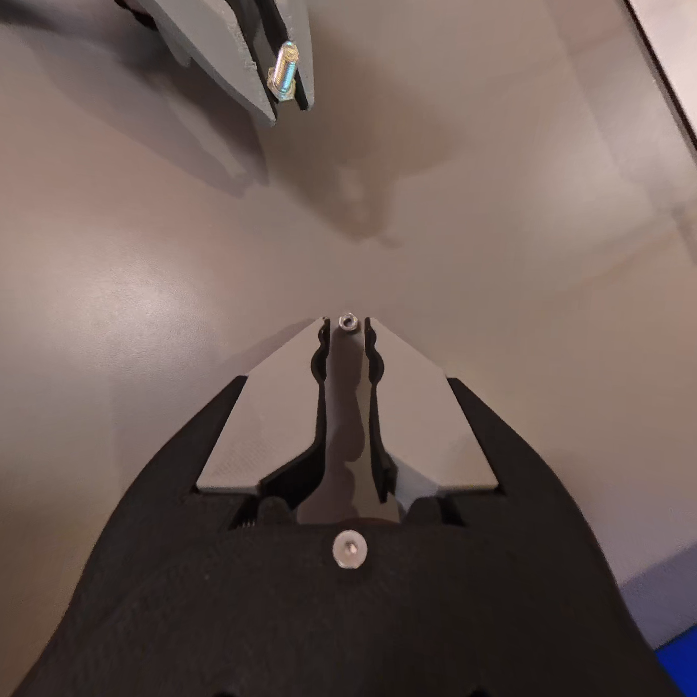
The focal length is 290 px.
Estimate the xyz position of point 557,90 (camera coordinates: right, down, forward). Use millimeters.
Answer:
(143, -176, 200)

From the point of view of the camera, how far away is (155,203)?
16.4 cm

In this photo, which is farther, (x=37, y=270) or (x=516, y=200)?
(x=516, y=200)

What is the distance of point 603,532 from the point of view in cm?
16.3

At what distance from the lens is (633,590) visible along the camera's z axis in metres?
0.160

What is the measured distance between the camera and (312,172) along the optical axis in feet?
0.575

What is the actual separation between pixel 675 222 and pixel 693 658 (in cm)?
24.7

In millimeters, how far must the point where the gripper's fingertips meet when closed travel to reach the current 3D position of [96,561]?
122

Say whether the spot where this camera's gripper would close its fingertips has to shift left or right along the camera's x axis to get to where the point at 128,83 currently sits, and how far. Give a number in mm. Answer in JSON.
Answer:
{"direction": "left", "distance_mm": 129}

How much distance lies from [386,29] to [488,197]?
132 millimetres

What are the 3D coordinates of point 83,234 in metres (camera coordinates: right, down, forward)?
(-0.143, -0.062, 0.158)

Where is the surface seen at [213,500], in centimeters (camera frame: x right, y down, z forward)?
(-2.8, 3.2, 6.1)

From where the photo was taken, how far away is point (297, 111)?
180 millimetres

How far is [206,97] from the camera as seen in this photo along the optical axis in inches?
6.89

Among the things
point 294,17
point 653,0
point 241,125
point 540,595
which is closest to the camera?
point 540,595

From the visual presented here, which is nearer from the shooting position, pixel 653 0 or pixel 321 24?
pixel 321 24

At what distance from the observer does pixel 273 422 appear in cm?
7.8

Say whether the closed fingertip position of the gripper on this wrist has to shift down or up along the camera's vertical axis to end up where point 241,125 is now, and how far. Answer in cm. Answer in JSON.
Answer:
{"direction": "up", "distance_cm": 11.9}

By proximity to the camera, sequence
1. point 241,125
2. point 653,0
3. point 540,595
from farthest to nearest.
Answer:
1. point 653,0
2. point 241,125
3. point 540,595

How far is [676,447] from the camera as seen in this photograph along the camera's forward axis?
17.4cm

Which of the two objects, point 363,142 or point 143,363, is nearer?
point 143,363

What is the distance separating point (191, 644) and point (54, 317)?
0.590 feet

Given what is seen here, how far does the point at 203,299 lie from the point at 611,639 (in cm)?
18.0

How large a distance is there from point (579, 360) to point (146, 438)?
0.245 metres

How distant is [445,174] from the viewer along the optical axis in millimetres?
184

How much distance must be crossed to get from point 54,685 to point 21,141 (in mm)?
245

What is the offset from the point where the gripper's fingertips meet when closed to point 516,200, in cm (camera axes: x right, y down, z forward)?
(10.7, -8.0, 3.3)
